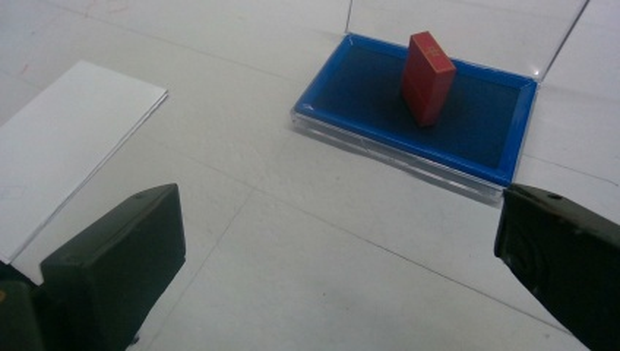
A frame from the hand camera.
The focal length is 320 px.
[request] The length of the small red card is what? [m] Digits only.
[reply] 0.046
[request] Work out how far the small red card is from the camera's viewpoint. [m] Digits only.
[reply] 0.163
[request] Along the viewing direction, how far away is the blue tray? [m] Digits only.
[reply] 0.209
